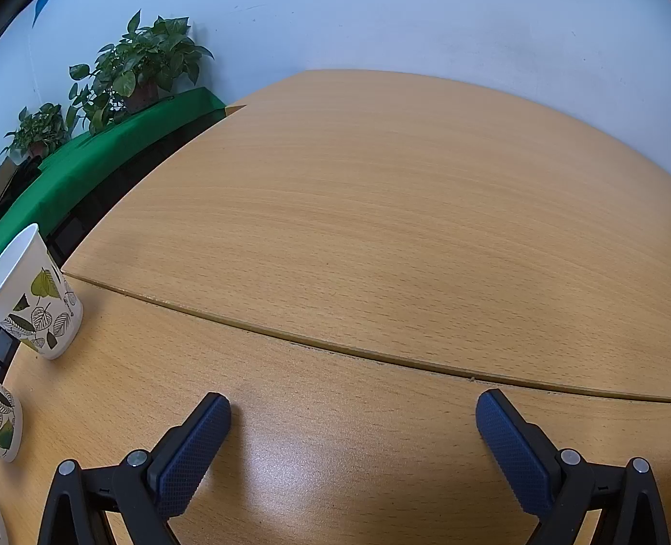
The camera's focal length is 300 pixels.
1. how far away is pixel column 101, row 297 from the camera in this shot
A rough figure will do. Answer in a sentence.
The distance between the lens and pixel column 101, row 297 is 6 inches.
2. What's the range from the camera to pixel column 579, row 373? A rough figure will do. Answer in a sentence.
The z-distance from the camera to pixel column 579, row 373 is 4 inches.
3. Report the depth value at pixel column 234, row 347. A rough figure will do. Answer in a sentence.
Looking through the camera, pixel column 234, row 347 is about 5 inches away.
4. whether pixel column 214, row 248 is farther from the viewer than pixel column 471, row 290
Yes
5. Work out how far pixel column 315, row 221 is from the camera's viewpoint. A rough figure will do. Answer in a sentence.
In camera coordinates, pixel column 315, row 221 has a depth of 7 inches.
